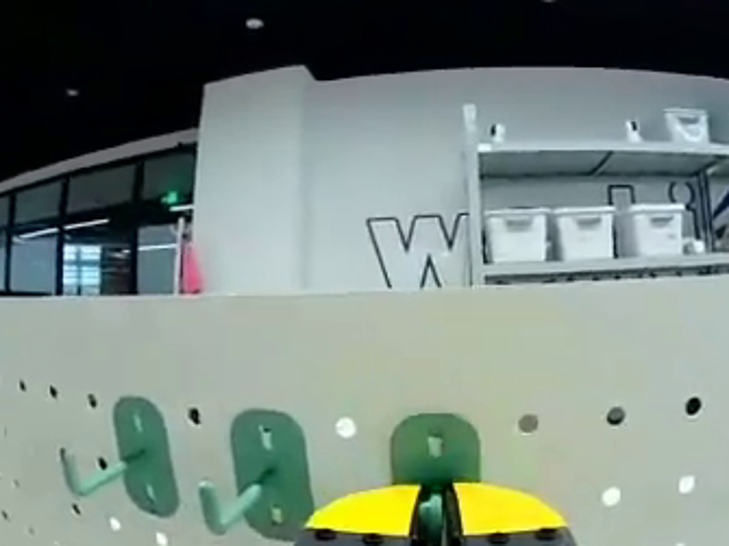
The camera sees the spot at (703, 118) at a depth of 1.9 m.
The camera sees the spot at (475, 281) at a depth of 2.0 m.
The camera sees the spot at (270, 72) at a depth of 2.7 m.
